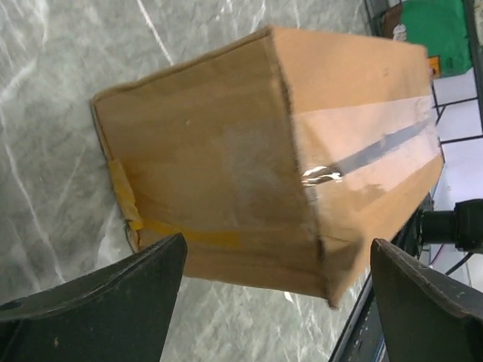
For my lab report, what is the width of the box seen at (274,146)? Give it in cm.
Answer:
Roughly 11.0 centimeters
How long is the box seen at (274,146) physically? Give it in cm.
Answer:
Roughly 23.9 centimeters
